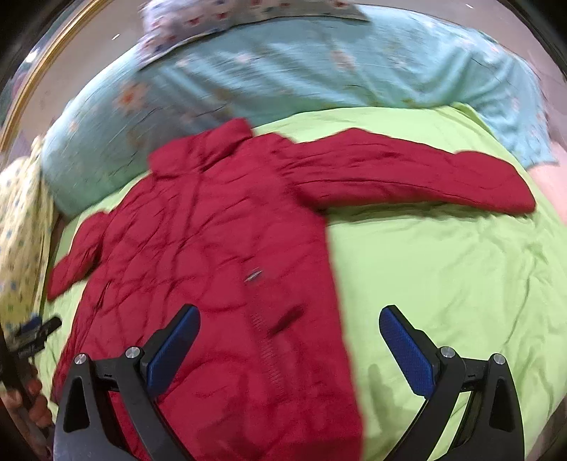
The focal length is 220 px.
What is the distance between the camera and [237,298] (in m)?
0.230

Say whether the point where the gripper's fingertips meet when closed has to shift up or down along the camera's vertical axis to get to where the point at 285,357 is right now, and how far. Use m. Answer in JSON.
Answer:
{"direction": "down", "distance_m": 0.063}

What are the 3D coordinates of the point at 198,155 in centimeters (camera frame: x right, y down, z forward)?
(-19.1, -18.8, 41.7)

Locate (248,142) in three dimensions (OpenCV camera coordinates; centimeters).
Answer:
(-8.0, -20.7, 41.3)

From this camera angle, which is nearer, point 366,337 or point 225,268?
point 366,337

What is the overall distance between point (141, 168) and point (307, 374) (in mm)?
638

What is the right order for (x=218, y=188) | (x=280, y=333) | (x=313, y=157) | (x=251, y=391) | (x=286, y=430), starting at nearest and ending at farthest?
(x=286, y=430), (x=251, y=391), (x=280, y=333), (x=313, y=157), (x=218, y=188)

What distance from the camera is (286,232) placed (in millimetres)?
264

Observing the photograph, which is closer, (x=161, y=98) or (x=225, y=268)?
(x=225, y=268)

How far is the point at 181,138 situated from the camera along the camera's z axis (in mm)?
467

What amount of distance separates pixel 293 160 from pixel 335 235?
128 mm

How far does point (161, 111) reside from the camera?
39.7 centimetres

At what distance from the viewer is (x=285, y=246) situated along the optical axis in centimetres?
25.0

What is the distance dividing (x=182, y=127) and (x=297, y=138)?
0.293 m

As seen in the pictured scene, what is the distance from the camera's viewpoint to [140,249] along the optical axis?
1.066 ft

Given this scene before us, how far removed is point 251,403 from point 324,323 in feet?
0.304

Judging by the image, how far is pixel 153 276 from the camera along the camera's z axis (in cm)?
28.8

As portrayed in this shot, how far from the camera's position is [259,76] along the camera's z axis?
0.392 metres

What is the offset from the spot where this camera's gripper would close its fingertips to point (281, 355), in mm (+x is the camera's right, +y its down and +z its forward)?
(-6, 62, 43)

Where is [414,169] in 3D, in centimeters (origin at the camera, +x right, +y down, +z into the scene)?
(17.9, -10.2, 25.7)

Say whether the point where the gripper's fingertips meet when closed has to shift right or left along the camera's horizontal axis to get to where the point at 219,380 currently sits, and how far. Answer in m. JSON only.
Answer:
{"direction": "left", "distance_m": 0.063}

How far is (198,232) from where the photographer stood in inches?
12.52

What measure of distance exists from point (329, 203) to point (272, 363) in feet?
0.653

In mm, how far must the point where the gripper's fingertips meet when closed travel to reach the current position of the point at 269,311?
73

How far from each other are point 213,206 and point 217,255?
9.3 centimetres

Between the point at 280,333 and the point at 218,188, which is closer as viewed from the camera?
the point at 280,333

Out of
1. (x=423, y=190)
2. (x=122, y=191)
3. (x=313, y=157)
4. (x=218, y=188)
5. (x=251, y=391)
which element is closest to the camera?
(x=251, y=391)
